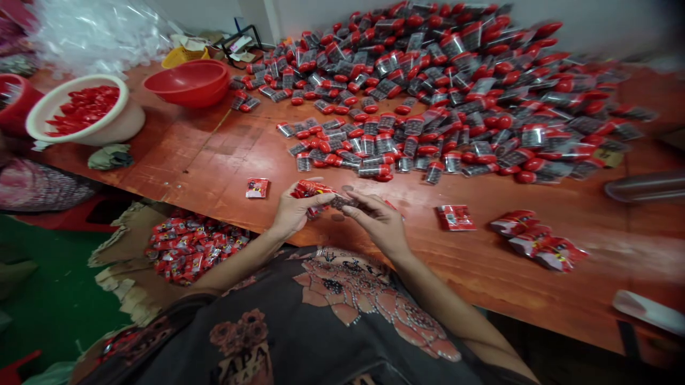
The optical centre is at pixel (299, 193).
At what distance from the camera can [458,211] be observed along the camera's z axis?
36.5cm

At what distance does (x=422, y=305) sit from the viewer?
255 mm

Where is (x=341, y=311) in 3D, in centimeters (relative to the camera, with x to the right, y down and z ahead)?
(4.0, 15.0, 16.1)

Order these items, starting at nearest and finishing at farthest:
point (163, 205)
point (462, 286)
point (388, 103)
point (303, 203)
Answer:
point (303, 203) < point (462, 286) < point (388, 103) < point (163, 205)

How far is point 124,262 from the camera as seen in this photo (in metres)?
0.596

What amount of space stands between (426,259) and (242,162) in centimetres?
55.7

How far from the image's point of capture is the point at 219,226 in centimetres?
69.6

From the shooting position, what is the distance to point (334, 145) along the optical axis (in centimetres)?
43.8

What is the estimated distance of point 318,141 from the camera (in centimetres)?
43.4

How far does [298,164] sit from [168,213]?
638 mm

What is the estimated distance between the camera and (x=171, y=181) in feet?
1.680

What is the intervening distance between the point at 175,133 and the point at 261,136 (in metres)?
0.311

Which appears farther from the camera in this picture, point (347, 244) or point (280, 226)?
point (347, 244)

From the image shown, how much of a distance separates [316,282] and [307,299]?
29mm

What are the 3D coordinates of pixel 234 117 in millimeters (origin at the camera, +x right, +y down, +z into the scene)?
(-219, -336, 565)

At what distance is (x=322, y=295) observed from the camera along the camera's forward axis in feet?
0.567

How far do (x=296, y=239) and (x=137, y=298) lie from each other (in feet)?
1.859

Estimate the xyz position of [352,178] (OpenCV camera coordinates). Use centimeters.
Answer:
(13.8, -4.9, 43.4)

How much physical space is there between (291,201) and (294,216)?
0.109ft

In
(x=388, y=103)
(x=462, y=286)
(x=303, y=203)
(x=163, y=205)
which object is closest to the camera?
(x=303, y=203)

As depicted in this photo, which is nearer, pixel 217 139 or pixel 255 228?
pixel 255 228

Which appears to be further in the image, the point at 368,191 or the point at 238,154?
the point at 238,154

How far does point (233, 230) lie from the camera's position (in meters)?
0.595
